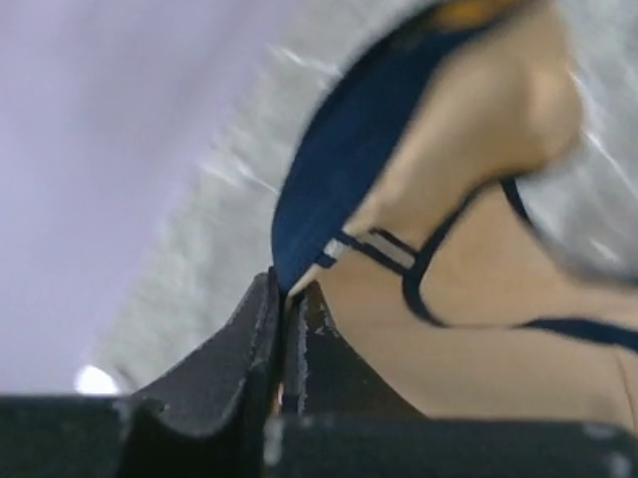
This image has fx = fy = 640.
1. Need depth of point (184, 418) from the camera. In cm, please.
roughly 7.1 centimeters
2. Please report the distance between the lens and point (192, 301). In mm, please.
roughly 521 millimeters
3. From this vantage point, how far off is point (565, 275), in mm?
roughly 271 millimeters
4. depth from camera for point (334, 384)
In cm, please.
roughly 8.6 centimeters
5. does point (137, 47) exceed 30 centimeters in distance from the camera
yes
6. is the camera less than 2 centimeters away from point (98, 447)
no
